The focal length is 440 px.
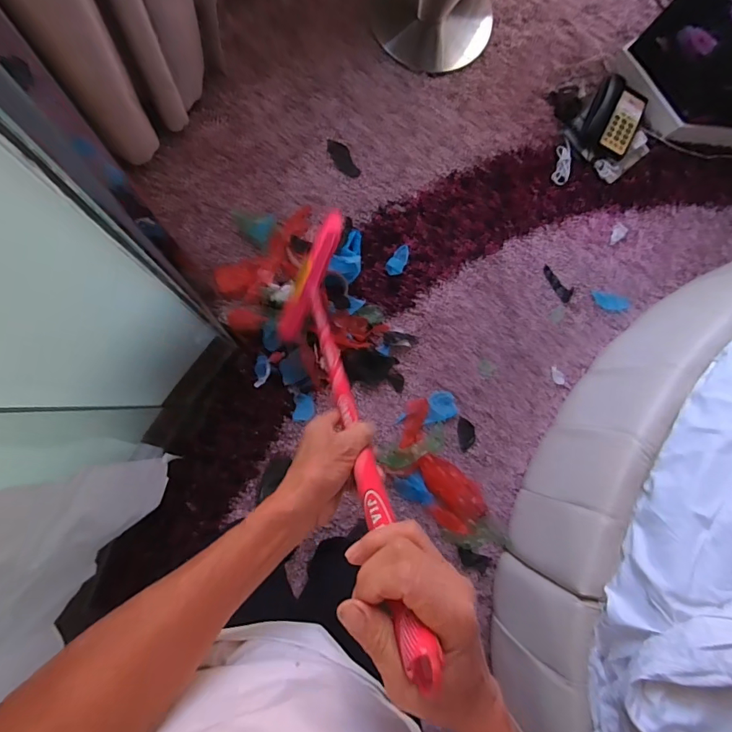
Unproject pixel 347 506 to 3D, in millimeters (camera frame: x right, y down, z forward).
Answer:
(-50, 384, 1190)

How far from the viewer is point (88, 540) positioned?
0.615m

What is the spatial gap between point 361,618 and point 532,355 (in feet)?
3.848

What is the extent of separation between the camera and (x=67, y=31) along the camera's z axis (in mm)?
777

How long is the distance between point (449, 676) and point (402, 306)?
1.067 m

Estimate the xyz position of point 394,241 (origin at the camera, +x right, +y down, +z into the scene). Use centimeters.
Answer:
(8.0, -35.2, 125.5)

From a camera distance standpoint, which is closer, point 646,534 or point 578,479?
point 646,534

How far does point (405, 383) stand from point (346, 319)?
245 millimetres

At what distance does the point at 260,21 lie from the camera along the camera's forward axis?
4.073 feet

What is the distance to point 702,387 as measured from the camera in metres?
0.954

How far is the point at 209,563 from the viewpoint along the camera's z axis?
0.324 m

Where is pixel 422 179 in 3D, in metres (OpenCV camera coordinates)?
(0.162, -0.537, 1.282)

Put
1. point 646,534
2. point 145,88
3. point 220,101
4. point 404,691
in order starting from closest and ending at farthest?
point 404,691, point 646,534, point 145,88, point 220,101

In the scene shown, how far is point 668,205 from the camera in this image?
4.609 feet

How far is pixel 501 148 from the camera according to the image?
132.7cm

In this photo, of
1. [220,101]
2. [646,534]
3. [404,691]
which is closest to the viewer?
[404,691]

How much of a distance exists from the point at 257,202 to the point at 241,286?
25.1cm

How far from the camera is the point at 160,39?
93.8 cm

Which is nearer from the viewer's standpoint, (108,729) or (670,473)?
(108,729)

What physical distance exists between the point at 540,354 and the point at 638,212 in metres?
0.552

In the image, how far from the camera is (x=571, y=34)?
1391 mm

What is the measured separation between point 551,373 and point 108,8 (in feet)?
4.417
